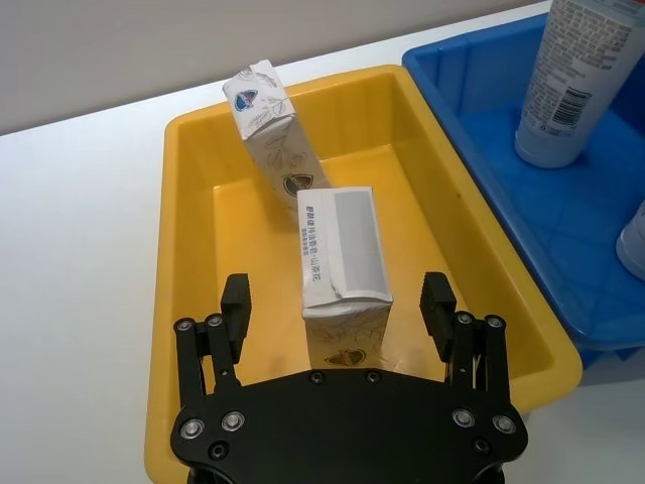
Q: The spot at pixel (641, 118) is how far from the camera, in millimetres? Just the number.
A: 300
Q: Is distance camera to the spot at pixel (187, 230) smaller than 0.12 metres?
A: no
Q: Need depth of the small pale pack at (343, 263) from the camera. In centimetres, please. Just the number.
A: 15.3
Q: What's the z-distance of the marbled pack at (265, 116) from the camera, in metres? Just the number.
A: 0.209
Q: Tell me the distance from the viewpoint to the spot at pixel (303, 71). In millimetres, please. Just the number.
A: 404
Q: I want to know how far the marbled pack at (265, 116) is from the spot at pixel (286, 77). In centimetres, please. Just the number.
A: 22.0
